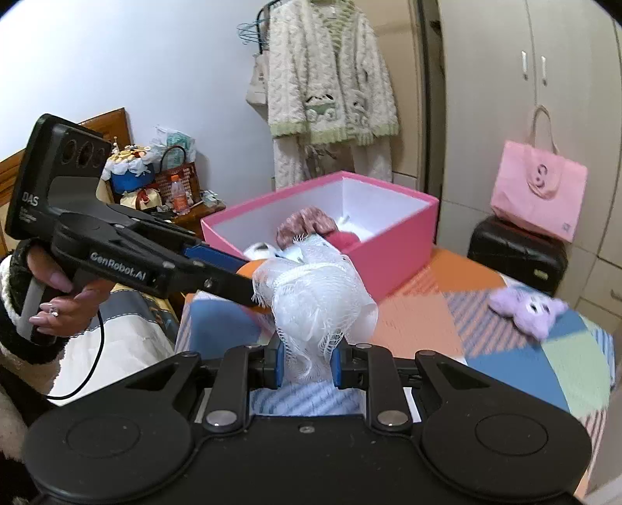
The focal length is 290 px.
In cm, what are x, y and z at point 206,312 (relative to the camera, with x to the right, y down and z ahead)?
(-14.0, 5.9, 38.8)

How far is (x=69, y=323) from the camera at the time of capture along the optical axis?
0.172m

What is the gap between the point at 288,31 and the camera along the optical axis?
0.756 m

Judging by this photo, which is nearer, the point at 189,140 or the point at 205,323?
the point at 205,323

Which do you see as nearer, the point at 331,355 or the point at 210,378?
the point at 210,378

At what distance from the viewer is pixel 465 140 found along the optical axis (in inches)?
34.20

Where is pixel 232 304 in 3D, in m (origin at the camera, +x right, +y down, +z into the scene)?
(-0.103, 0.047, 0.397)

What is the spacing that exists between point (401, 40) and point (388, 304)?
3.883 ft

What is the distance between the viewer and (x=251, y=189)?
1.613m

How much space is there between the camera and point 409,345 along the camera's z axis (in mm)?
311

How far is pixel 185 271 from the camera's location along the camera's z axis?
14.9 cm

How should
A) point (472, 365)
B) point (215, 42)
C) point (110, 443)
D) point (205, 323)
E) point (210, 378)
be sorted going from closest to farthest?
1. point (110, 443)
2. point (210, 378)
3. point (472, 365)
4. point (205, 323)
5. point (215, 42)

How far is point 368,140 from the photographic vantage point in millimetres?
1101

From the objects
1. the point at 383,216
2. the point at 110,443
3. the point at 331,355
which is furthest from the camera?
the point at 383,216

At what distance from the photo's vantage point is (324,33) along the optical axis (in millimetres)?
802

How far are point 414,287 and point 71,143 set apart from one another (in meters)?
0.422

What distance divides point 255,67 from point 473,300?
1.508 metres

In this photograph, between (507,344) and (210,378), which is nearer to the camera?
(210,378)

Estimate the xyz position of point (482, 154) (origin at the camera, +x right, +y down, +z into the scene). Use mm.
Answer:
(637, -419, 844)

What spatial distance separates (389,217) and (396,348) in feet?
0.799

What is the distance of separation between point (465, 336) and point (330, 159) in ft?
4.370

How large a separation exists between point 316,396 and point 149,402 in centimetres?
23.6

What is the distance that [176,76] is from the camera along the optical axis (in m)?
1.078
